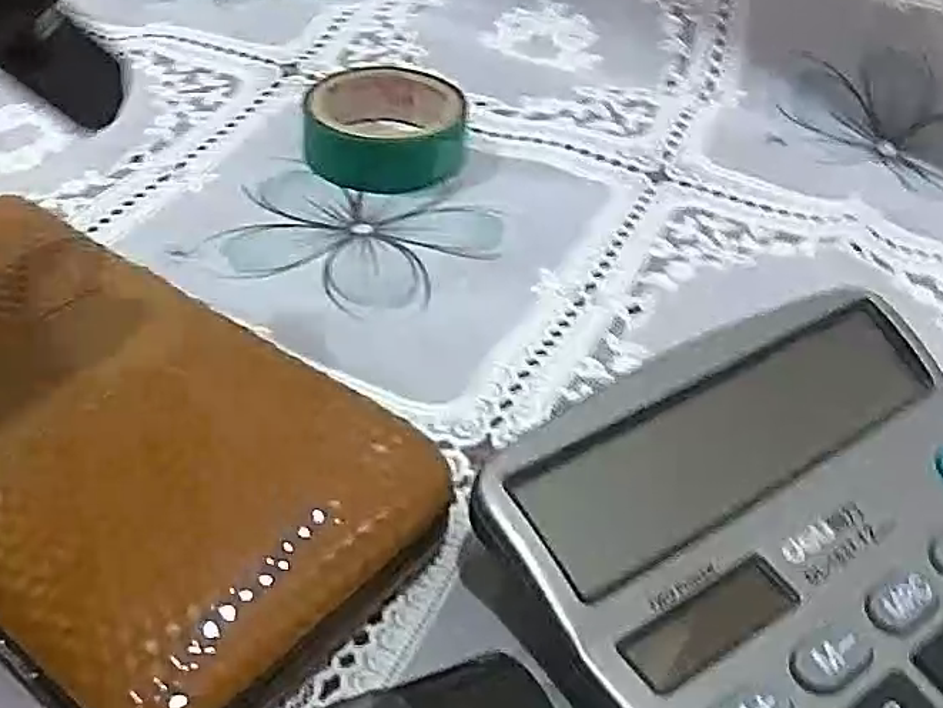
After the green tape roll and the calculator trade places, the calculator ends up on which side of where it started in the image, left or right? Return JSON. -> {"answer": "left"}
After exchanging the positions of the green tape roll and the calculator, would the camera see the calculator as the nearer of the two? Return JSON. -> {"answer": "no"}
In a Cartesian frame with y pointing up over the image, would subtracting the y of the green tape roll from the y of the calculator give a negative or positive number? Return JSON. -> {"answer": "negative"}
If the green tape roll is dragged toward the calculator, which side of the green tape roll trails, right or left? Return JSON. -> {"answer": "left"}
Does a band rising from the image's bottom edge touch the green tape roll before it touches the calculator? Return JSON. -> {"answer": "no"}
